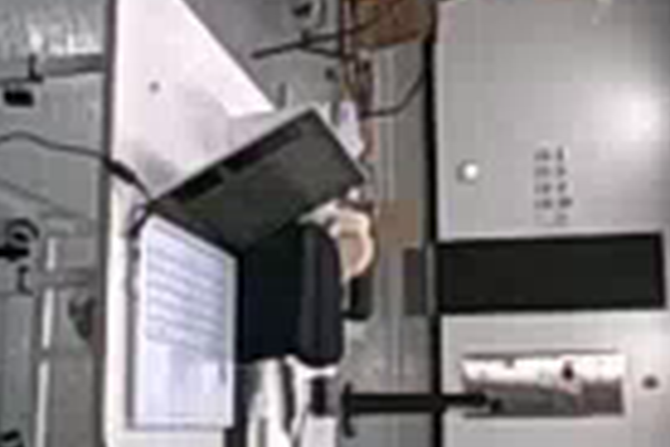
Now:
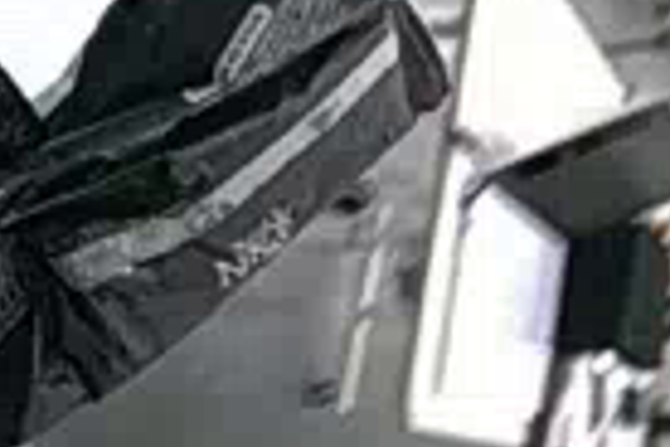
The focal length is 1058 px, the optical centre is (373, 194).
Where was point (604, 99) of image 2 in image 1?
[254, 109]
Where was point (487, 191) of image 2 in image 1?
[151, 221]
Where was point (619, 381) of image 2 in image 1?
[305, 377]
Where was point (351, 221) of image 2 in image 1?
[16, 267]
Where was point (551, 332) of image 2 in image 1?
[232, 345]
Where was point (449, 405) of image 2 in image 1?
[144, 434]
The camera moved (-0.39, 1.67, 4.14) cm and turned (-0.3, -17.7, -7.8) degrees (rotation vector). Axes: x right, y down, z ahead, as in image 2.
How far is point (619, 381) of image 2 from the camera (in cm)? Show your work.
In image 1: (305, 377)
Lens distortion: small
With the camera's turn undone = (305, 377) rotated by (0.3, 17.7, 7.8) degrees = (611, 387)
Parallax in x = 611 - 619 = -8 px, too small to triangulate
Depth ≈ 181.9 cm
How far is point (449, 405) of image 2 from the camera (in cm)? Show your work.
In image 1: (144, 434)
Lens distortion: small
With the camera's turn undone = (144, 434) rotated by (0.3, 17.7, 7.8) degrees = (444, 412)
Parallax in y = 412 - 405 = 7 px, too small to triangulate
Depth ≈ 114.8 cm
